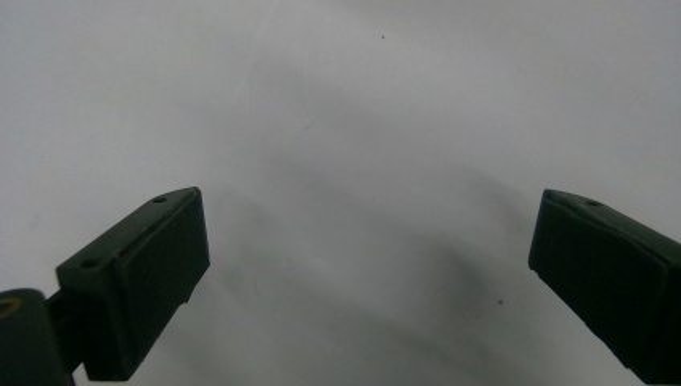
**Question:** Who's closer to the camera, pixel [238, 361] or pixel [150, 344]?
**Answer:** pixel [150, 344]

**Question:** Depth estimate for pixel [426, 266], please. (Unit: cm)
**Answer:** approximately 11.0 cm

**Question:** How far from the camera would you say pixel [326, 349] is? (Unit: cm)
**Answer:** approximately 10.2 cm

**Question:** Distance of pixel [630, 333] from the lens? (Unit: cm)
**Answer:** approximately 6.4 cm

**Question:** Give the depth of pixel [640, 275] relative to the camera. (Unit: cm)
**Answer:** approximately 6.2 cm

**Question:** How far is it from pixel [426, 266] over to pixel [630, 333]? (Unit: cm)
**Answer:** approximately 5.3 cm

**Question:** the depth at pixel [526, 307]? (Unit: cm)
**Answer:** approximately 10.9 cm

